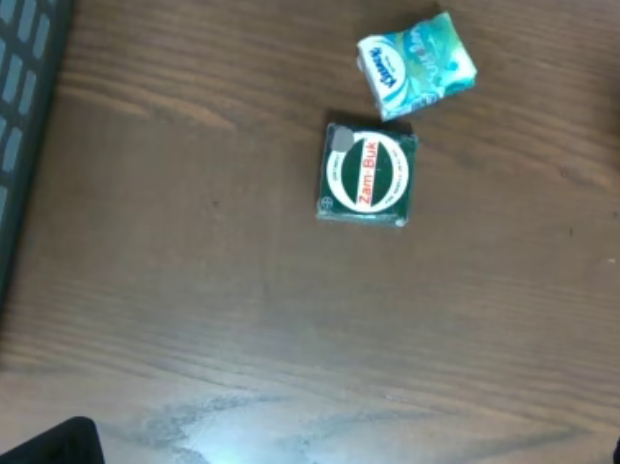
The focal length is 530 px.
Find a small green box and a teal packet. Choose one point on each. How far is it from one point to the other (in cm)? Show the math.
Small green box: at (371, 154), depth ≈ 36.3 cm
Teal packet: at (414, 61), depth ≈ 35.8 cm
Gap across the image ≈ 6.9 cm
Depth gap = 36.3 - 35.8 = 0.5 cm
Distance = √(gap across the image² + depth gap²) = √(6.9² + 0.5²) = 6.9 cm
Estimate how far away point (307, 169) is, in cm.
38.3
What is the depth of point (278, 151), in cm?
38.2
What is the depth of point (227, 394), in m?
0.367
